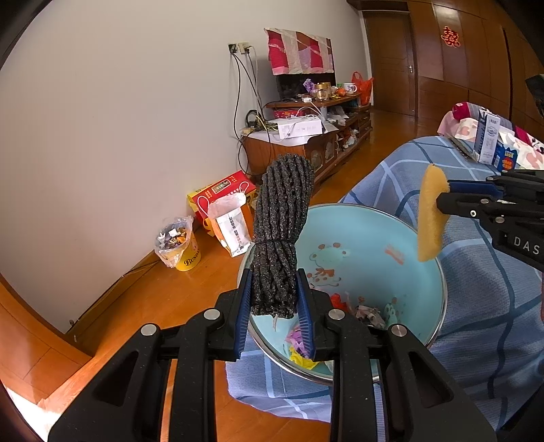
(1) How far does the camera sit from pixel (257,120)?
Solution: 126.5cm
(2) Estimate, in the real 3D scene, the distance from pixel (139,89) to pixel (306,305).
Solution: 117.7cm
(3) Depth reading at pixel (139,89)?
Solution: 73.3cm
